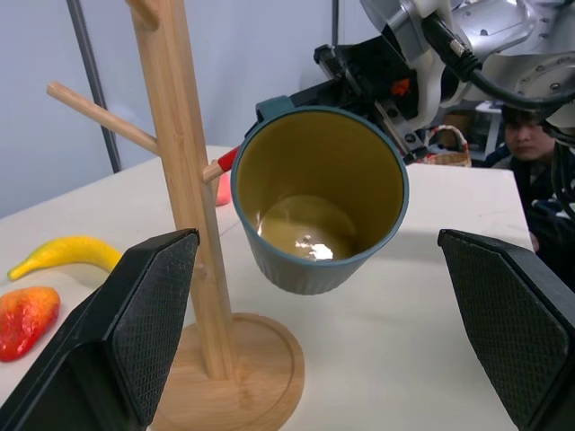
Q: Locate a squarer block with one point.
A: No squarer block in this image.
Q: Give the pixel coordinates of a yellow toy banana.
A: (63, 253)
Q: Give the pixel coordinates of the person.
A: (529, 144)
